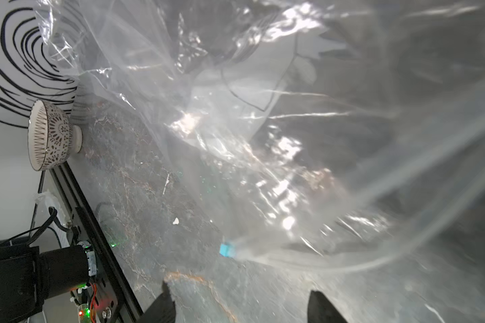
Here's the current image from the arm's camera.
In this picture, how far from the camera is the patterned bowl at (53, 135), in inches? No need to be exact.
It's 14 in away.

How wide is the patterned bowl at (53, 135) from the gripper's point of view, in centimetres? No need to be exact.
Best guess: 10 cm.

